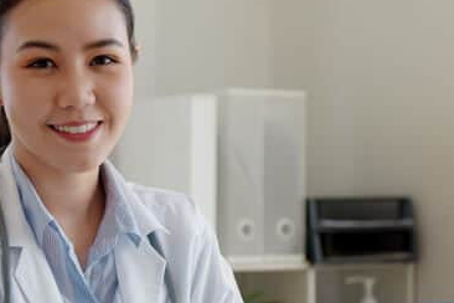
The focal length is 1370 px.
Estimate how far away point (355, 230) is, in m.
3.711
